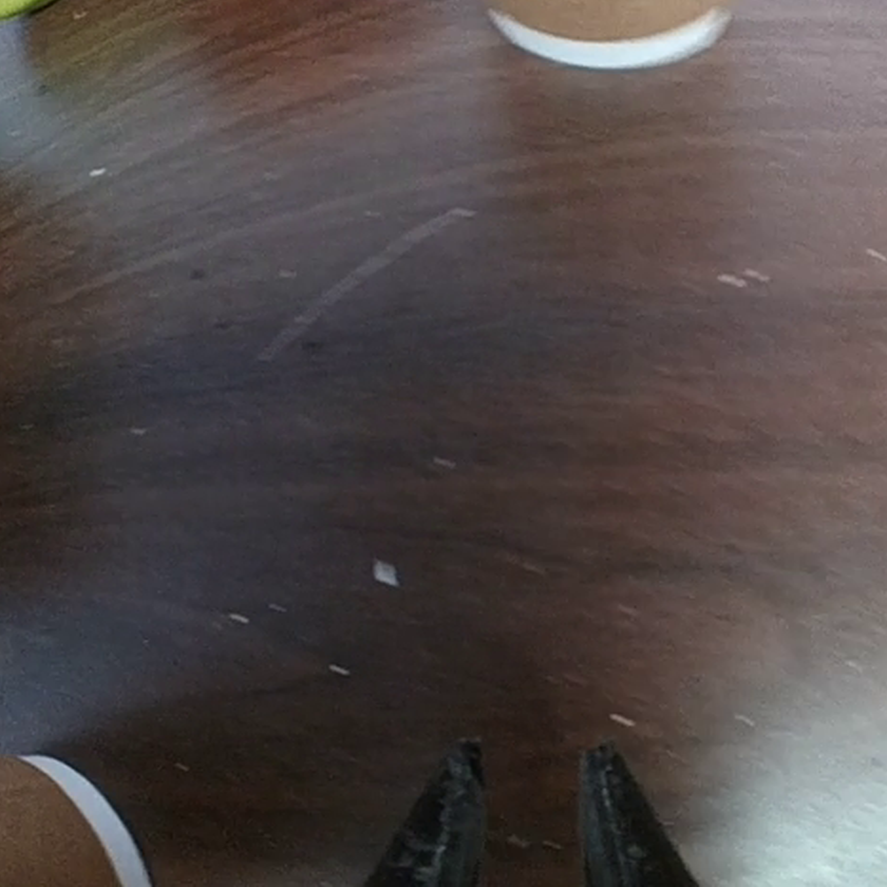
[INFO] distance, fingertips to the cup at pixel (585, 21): 148 mm
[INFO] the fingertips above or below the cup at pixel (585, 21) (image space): below
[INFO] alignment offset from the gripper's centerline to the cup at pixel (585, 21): 11 mm right, then 122 mm up
